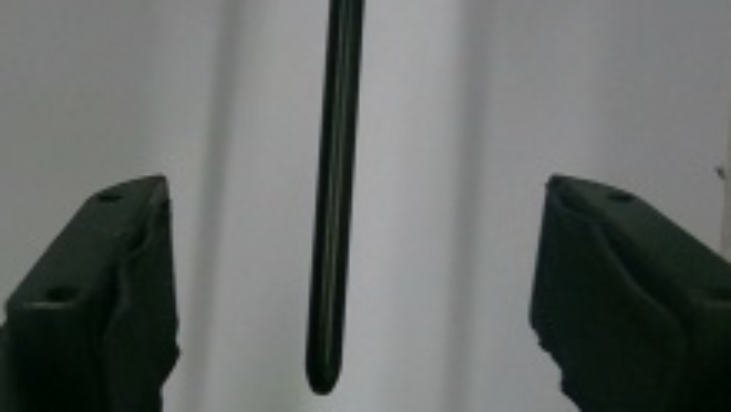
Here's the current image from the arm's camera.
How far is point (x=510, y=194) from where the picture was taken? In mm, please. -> ~208 millimeters
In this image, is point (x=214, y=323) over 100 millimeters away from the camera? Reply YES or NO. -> YES
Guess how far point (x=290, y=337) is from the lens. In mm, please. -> ~196 millimeters
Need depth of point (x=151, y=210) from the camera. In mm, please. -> ~97 millimeters
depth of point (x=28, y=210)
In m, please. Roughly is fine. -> ~0.19 meters
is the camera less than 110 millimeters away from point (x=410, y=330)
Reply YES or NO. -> NO
